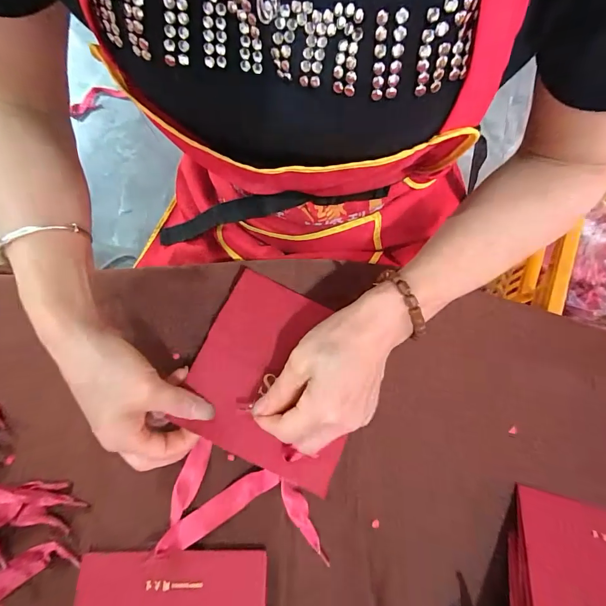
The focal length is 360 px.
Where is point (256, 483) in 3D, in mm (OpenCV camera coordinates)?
(-38, 148, 298)

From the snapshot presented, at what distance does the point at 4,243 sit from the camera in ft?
0.80

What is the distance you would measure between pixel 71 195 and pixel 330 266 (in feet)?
0.79

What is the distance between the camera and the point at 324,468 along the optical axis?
28.7 centimetres

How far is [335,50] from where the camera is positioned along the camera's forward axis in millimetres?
159

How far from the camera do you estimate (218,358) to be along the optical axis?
0.965ft

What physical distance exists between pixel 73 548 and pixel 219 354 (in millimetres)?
187

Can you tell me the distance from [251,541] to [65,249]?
261mm

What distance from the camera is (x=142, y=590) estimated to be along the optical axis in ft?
0.88

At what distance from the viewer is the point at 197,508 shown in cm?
28.8

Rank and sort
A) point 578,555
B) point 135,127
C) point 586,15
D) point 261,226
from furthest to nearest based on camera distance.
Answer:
1. point 135,127
2. point 261,226
3. point 578,555
4. point 586,15

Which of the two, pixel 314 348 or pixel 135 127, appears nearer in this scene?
pixel 314 348

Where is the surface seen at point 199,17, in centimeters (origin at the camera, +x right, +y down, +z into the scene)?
(-4.8, -13.3, 16.4)

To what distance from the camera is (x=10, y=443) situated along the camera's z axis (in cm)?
30.1

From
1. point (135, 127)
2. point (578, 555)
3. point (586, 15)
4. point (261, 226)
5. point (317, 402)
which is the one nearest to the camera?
point (586, 15)

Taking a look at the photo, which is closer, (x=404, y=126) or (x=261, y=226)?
(x=404, y=126)

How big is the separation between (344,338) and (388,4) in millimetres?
169

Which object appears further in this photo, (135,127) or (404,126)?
(135,127)

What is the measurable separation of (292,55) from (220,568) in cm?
34.0

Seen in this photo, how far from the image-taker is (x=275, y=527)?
28.7cm

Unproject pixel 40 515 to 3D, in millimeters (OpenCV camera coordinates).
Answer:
(-206, 167, 283)

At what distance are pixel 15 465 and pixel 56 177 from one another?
23.6 centimetres

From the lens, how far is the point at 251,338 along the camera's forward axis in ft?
0.98
